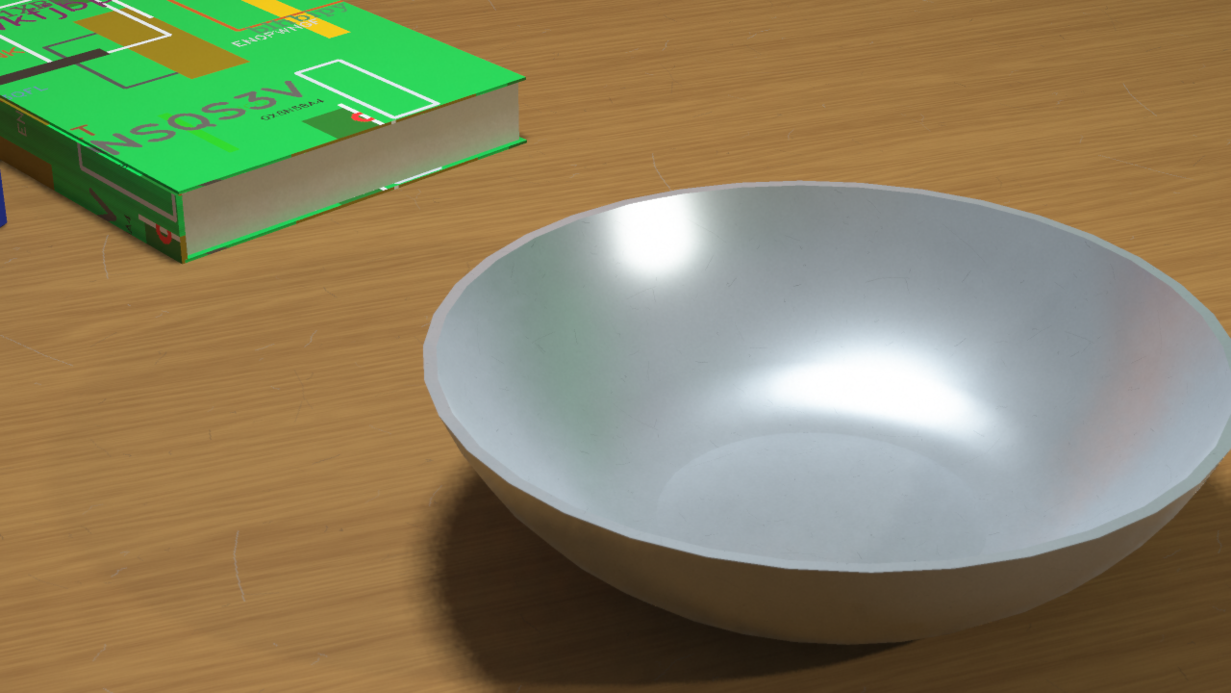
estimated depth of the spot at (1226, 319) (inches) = 25.4
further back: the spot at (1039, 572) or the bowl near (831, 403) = bowl near (831, 403)
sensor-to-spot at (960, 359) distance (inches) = 23.2
